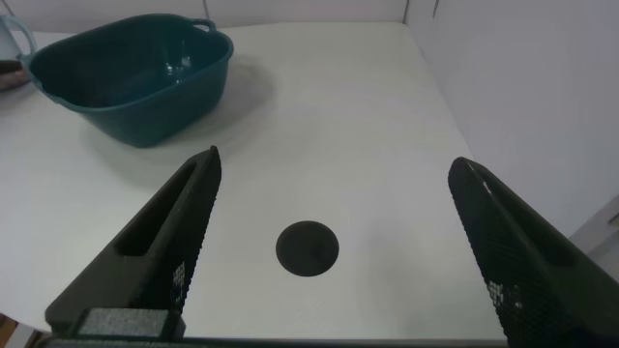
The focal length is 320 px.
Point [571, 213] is 0.065 m above the tabletop.
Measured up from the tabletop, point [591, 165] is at 0.101 m.
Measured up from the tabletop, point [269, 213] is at 0.000 m.
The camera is 0.259 m above the tabletop.
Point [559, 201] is 0.062 m above the tabletop.
